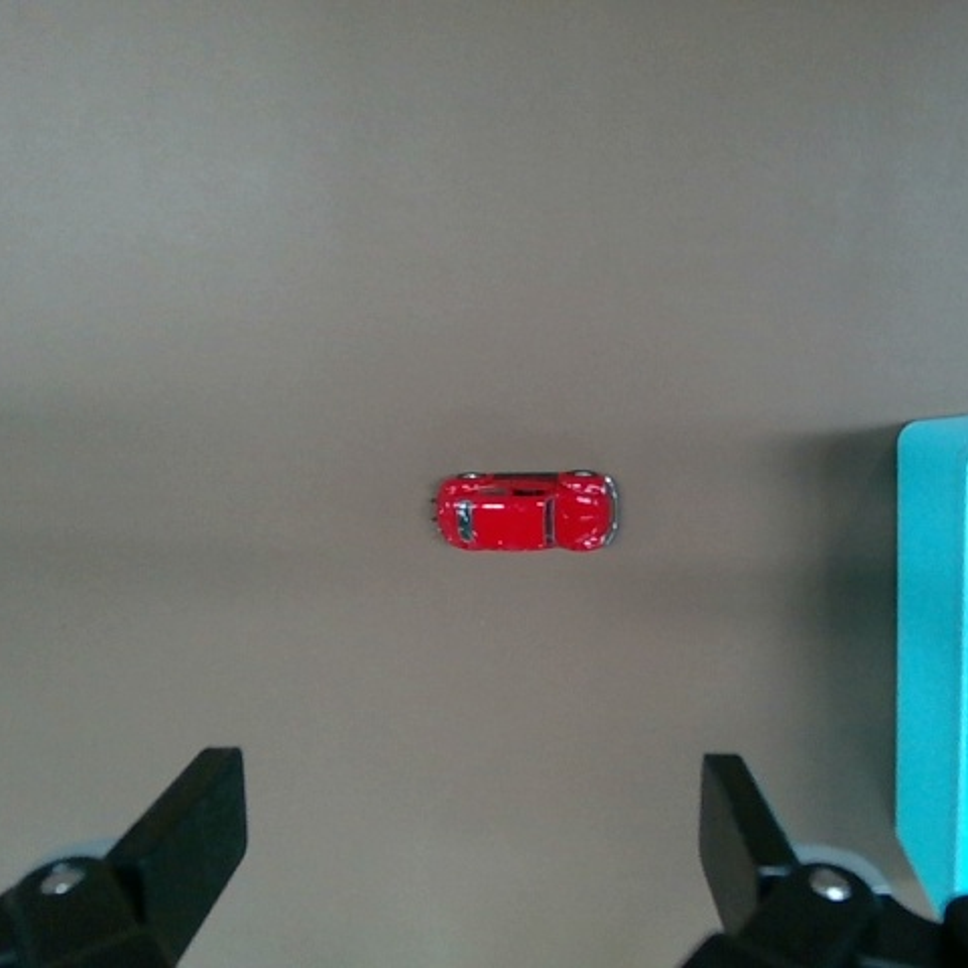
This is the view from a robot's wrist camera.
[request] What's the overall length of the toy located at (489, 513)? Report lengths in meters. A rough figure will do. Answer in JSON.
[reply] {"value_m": 0.11}
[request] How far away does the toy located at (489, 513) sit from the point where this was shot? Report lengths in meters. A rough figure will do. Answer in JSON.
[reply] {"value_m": 0.46}
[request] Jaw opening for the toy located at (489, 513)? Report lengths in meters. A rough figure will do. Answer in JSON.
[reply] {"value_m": 0.05}
